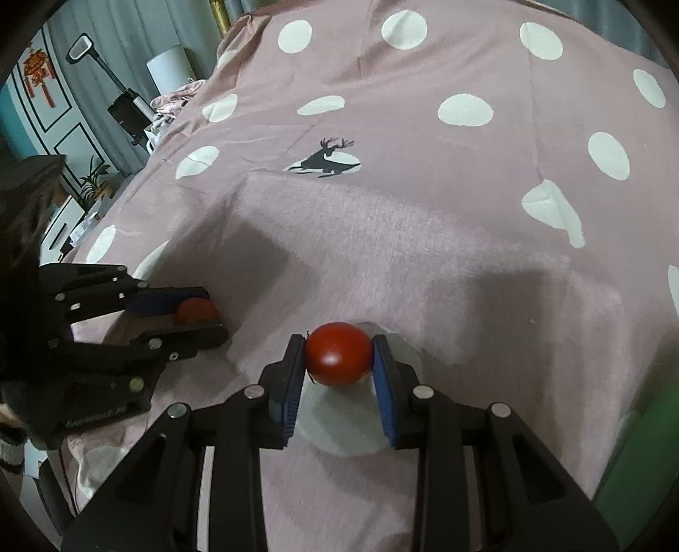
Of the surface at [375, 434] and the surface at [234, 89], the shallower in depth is the surface at [375, 434].
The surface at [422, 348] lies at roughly 0.124 metres from the camera.
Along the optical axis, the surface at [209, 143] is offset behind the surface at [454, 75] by 0.074 metres.
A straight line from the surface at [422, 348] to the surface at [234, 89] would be 0.513 metres long.
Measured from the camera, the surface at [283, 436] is 0.063 metres away.
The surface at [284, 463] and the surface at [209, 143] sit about 0.400 metres from each other.
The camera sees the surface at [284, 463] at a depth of 0.104 metres.
